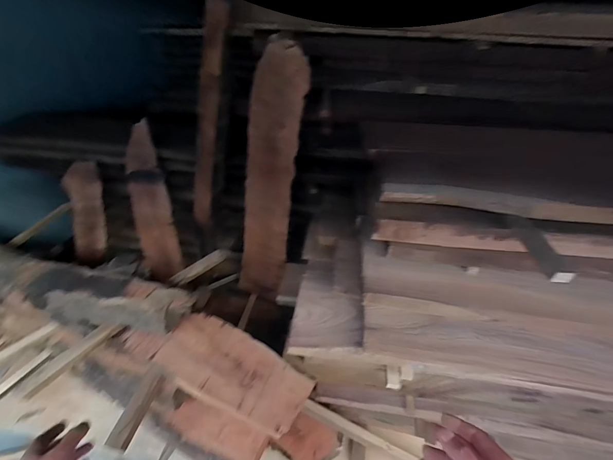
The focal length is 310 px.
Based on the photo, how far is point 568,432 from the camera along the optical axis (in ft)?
3.110

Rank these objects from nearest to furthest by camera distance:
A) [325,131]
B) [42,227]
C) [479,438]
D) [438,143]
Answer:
[479,438] < [438,143] < [325,131] < [42,227]

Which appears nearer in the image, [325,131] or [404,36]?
[404,36]

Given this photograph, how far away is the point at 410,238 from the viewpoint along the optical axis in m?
0.717

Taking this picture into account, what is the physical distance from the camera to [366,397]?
104.9 centimetres

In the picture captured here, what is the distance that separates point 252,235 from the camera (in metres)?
1.344

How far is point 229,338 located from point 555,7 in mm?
1411

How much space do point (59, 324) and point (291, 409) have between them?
79.1 centimetres

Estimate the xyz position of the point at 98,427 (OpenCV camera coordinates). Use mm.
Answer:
(-760, 724, 1119)

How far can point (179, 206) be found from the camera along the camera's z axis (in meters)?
1.462

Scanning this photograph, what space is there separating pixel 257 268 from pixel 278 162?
0.518 metres

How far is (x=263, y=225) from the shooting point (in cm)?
130.2

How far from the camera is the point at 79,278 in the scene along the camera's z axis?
954 mm

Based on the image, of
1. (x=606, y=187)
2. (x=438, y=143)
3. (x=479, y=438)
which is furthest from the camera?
(x=438, y=143)

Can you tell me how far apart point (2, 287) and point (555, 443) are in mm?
1844

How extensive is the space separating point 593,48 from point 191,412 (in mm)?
1644

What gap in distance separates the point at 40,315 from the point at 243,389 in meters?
0.680

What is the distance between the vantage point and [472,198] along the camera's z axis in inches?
26.80

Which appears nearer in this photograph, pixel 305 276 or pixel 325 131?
pixel 305 276

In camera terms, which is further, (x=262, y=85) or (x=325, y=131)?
(x=325, y=131)

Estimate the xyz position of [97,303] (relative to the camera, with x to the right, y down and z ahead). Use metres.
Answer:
(-0.602, 0.211, 0.880)

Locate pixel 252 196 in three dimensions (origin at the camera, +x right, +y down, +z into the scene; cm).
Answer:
(-22.3, -13.6, 125.8)

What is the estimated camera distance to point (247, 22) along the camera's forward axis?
1036mm
